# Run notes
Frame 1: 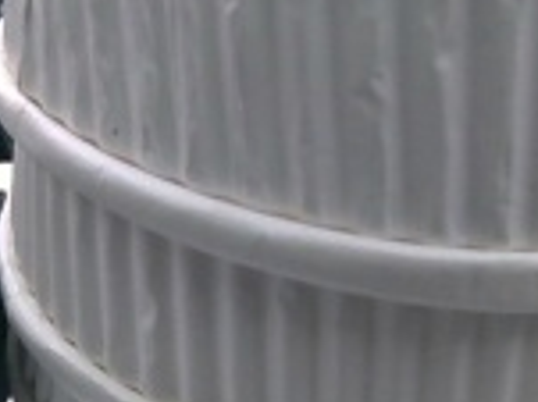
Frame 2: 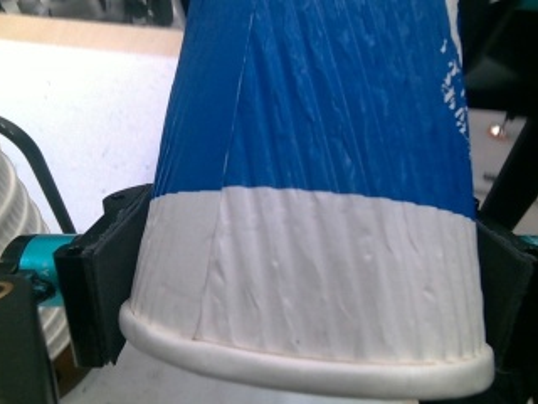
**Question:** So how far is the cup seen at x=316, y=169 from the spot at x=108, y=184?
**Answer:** Approx. 27.9 cm

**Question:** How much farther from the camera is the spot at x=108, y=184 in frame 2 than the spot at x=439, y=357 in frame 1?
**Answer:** 24.8 cm

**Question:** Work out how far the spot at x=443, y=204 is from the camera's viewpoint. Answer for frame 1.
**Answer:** Approx. 4.8 cm

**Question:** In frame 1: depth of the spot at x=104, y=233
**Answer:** Approx. 5.7 cm

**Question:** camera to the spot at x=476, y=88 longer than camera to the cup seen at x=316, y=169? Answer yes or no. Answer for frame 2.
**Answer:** Yes

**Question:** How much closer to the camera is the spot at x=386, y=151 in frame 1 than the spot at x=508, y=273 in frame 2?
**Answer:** 3.2 cm

